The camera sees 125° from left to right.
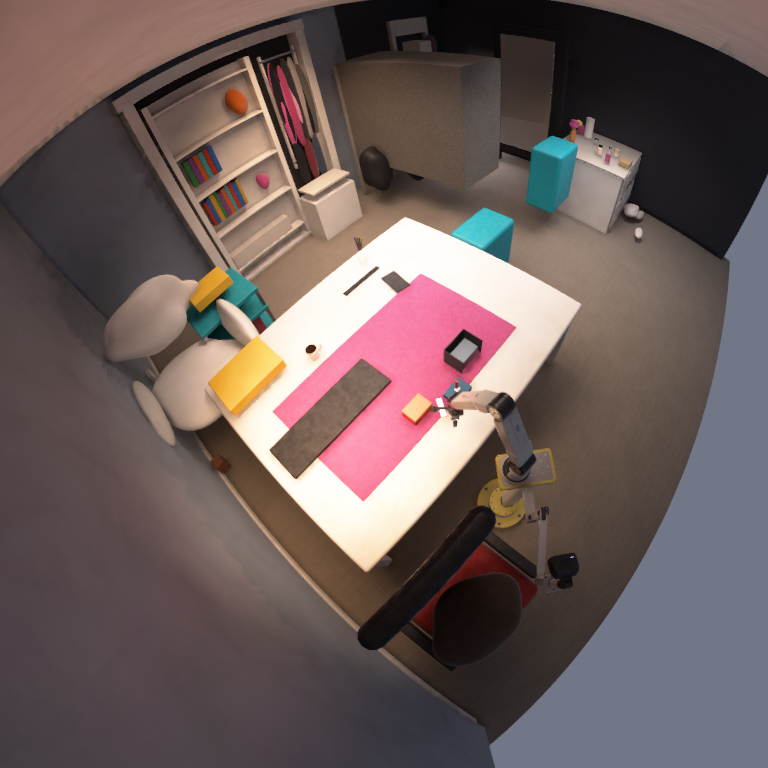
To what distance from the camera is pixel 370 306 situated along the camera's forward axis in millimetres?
2361

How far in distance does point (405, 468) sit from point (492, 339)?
0.946m

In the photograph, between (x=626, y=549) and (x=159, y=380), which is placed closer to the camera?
(x=626, y=549)

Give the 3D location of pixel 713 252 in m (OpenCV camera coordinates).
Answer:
(4.520, -1.804, 3.084)

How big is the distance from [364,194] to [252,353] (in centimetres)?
333.2

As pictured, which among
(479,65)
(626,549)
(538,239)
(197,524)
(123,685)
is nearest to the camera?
(123,685)

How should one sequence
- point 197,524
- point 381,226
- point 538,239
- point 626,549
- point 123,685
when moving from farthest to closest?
point 381,226 → point 538,239 → point 626,549 → point 197,524 → point 123,685

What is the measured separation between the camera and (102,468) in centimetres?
112.9

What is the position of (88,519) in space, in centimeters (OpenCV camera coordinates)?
(-97.8, 44.8, 81.6)

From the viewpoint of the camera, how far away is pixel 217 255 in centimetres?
331.4

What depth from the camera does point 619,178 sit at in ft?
9.077

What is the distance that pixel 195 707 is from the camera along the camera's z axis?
535 millimetres

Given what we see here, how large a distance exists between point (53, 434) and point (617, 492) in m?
3.345

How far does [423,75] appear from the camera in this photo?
2312mm

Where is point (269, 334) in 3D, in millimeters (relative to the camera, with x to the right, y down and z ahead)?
(-809, -350, 2387)

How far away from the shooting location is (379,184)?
147.33 inches

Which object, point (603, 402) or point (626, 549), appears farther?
point (603, 402)

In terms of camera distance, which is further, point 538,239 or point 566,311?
point 538,239

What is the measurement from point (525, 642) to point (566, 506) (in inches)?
40.20

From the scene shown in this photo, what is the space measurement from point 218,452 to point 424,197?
152.69 inches

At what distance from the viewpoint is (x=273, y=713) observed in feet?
2.366

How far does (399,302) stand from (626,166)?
326.9cm

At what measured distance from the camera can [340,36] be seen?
2653 millimetres
